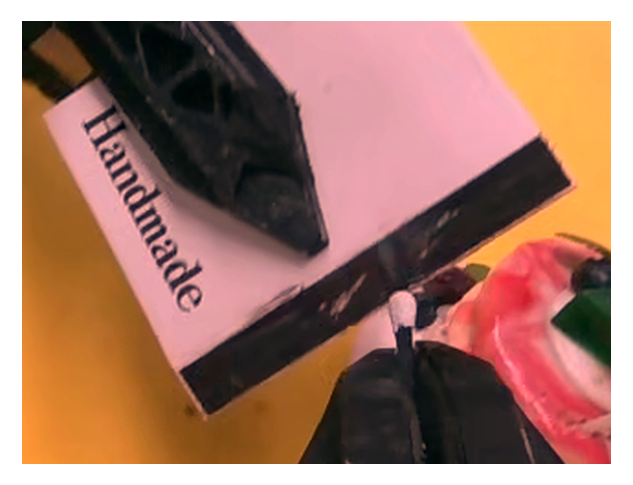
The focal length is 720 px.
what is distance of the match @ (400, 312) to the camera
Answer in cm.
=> 11 centimeters
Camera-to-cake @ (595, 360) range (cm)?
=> 19 centimeters
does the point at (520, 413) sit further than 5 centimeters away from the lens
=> Yes
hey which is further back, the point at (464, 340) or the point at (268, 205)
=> The point at (464, 340)
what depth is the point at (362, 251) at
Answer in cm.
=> 13 centimeters
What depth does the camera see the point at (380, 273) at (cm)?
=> 13 centimeters
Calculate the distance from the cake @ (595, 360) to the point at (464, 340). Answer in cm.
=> 4 centimeters
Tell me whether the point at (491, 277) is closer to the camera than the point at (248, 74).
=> No
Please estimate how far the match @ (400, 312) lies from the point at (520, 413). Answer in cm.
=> 4 centimeters
